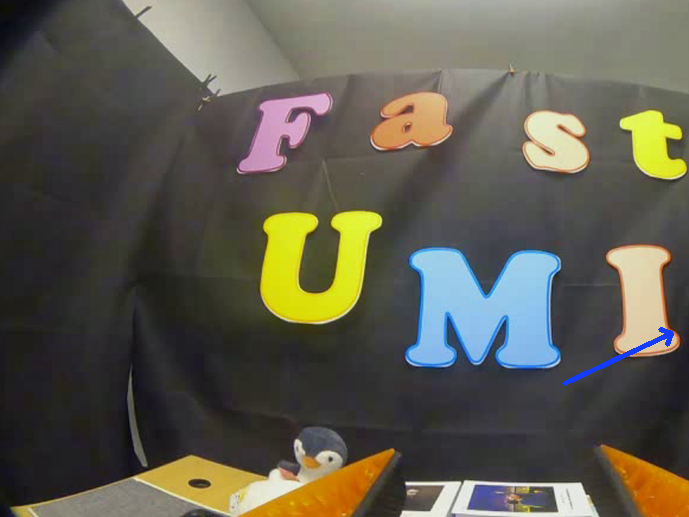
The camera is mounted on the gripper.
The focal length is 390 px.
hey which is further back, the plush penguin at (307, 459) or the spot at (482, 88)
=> the spot at (482, 88)
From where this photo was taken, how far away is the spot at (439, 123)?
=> approx. 103.9 cm
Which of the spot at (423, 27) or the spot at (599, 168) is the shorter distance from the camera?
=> the spot at (599, 168)
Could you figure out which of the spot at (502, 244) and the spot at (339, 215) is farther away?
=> the spot at (339, 215)
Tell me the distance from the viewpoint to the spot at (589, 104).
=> approx. 91.7 cm
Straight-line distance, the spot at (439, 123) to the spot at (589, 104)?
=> approx. 46.2 cm
